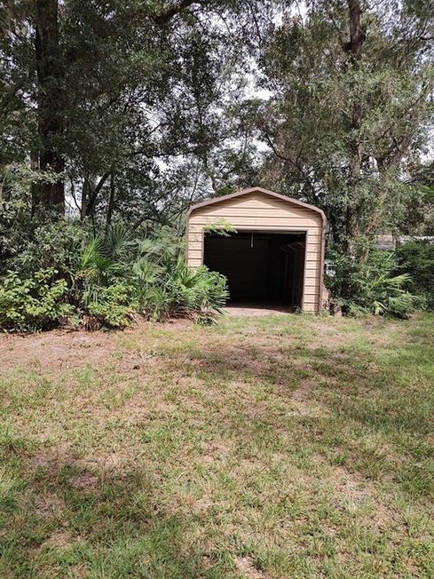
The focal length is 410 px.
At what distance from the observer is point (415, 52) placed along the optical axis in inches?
433

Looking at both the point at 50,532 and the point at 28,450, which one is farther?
the point at 28,450

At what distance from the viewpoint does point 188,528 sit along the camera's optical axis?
6.63 feet

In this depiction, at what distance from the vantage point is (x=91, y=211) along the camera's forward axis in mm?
12001

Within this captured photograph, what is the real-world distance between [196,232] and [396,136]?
4.98 metres

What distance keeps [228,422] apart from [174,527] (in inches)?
51.0

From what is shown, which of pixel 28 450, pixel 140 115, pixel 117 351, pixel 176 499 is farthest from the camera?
pixel 140 115

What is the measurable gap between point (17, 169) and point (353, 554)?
648 cm

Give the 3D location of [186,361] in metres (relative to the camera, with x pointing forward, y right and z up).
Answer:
(4.97, -0.37, -0.89)

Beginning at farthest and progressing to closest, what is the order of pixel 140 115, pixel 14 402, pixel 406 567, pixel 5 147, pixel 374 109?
pixel 140 115 > pixel 374 109 > pixel 5 147 > pixel 14 402 > pixel 406 567

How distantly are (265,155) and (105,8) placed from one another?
31.1ft

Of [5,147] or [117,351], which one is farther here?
[5,147]

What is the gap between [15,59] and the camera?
6628 mm

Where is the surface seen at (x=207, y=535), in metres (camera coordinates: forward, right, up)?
(1.98, -0.05, -1.22)

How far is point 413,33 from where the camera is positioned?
1078cm

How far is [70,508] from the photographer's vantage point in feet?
6.97

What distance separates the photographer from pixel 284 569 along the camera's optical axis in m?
1.78

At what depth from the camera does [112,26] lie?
22.5 feet

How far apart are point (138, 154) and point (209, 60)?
11.0 feet

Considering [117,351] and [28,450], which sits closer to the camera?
[28,450]

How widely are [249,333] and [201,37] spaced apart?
892 centimetres

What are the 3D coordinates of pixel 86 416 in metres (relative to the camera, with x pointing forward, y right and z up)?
(3.26, -1.06, -1.04)

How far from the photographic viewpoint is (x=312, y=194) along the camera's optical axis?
36.7 ft
